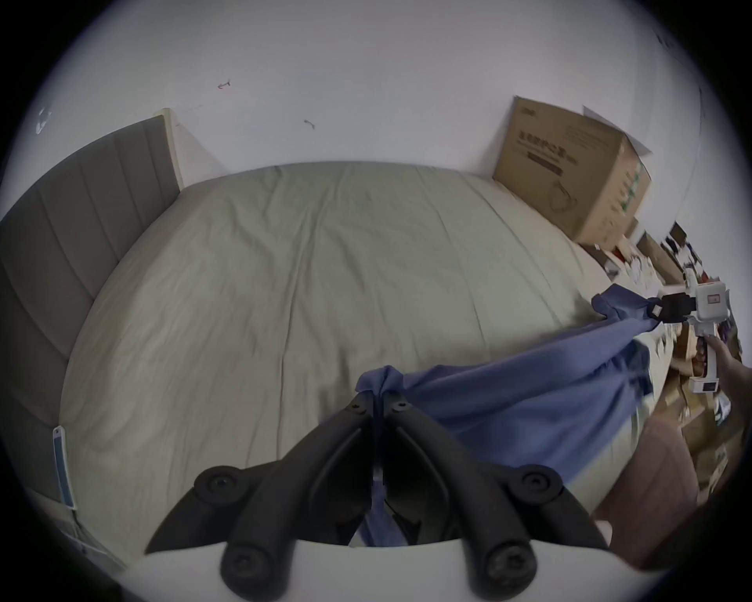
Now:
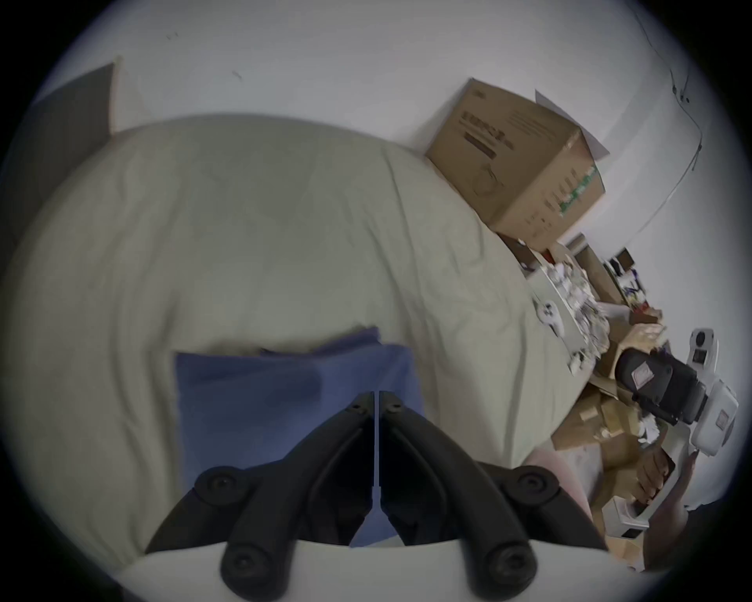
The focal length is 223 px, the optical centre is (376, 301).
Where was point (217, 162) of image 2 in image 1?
[355, 216]
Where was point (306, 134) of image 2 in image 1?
[403, 179]
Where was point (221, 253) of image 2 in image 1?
[437, 307]
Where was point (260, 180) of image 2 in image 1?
[413, 233]
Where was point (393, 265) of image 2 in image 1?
[543, 296]
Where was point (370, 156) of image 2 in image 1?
[465, 193]
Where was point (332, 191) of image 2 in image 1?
[472, 237]
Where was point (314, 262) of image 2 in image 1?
[503, 305]
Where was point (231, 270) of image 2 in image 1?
[454, 321]
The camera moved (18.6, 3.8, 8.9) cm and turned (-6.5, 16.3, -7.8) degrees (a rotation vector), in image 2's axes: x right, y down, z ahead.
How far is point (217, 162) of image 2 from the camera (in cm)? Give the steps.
Match in image 1: (355, 216)
Lens distortion: too large to triangulate
Depth by eye ≈ 32.3 cm
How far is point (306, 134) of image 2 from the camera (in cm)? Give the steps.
Match in image 1: (403, 179)
Lens distortion: too large to triangulate
Depth by eye ≈ 55.8 cm
